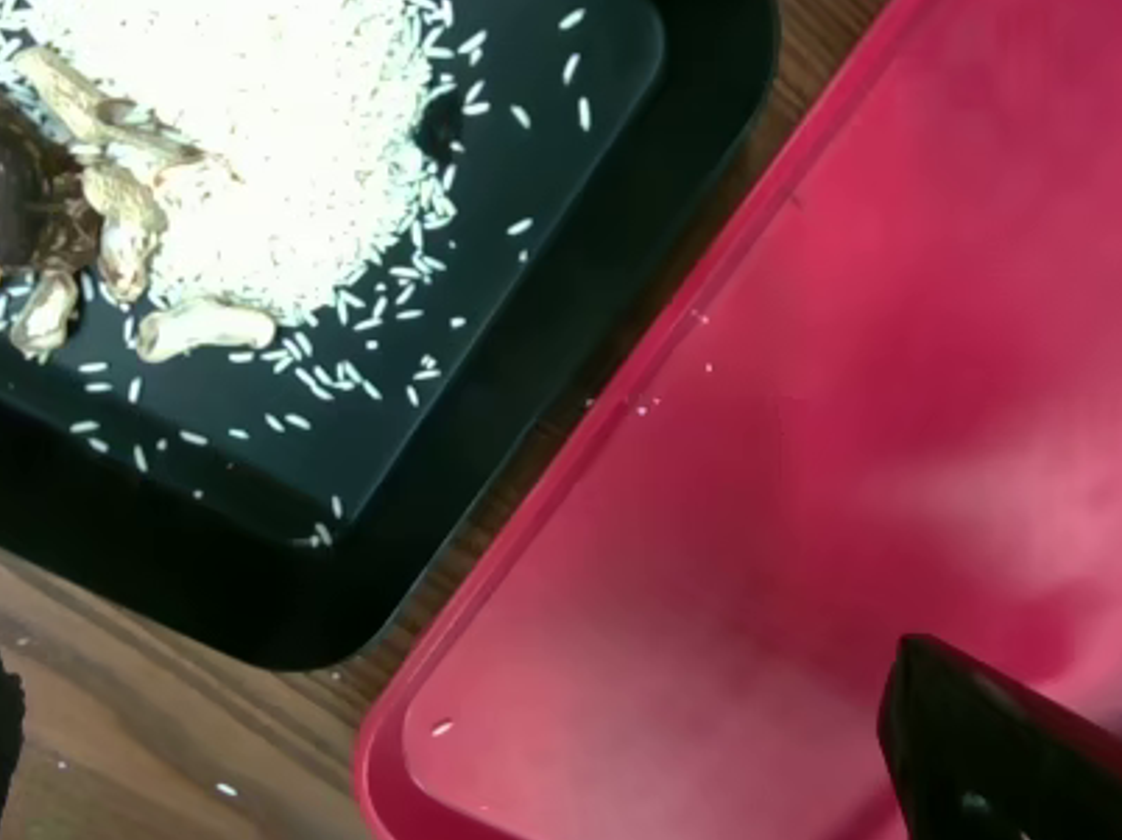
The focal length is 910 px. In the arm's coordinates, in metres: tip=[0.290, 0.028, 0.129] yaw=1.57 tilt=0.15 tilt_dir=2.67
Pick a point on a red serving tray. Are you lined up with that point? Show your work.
Red serving tray: at (961, 425)
Going straight down, the gripper lands at: (410, 321)
Error right in the image ~ 0.151 m
Error up in the image ~ -0.031 m
Image right, in the arm's axes = (cos(yaw), sin(yaw)) = (cos(1.57), sin(1.57)) = (0.001, 1.000)
Image up, in the arm's axes = (-sin(yaw), cos(yaw)) = (-1.000, 0.001)
Move = error right * image right + error up * image up = 0.151 * (0.001, 1.000) + (-0.031) * (-1.000, 0.001) = (0.031, 0.151) m
Goal = tip + move = (0.290, 0.028) + (0.031, 0.151) = (0.321, 0.179) m
Length of the move = sqrt(0.031**2 + 0.151**2) = 0.154 m
Lined up (within 0.02 m)? 0.154 >= 0.02, so no
